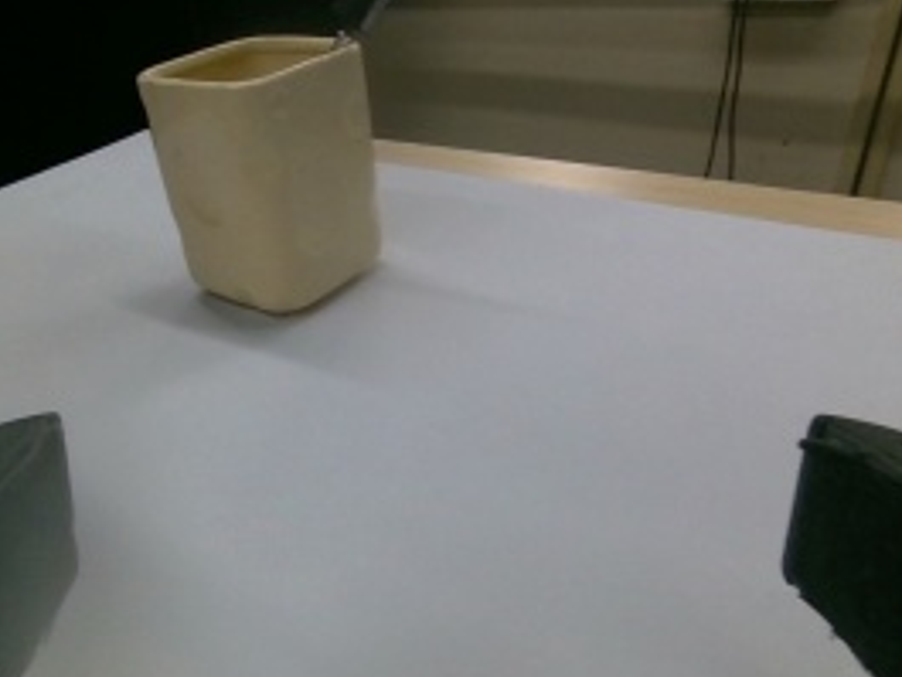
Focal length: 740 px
(1) Is the cream square cup at x=256, y=107's width under 0.2 metres?
(a) Yes
(b) No
Solution: (a)
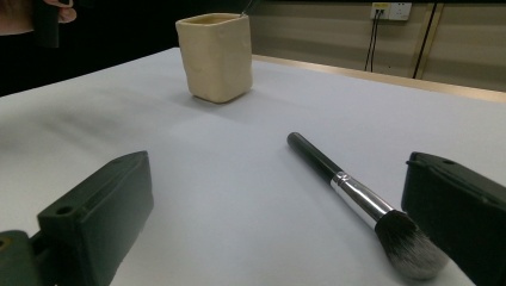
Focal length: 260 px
(2) Is the silver ferrule at x=368, y=205's width under 0.03 metres?
(a) Yes
(b) No
Solution: (a)
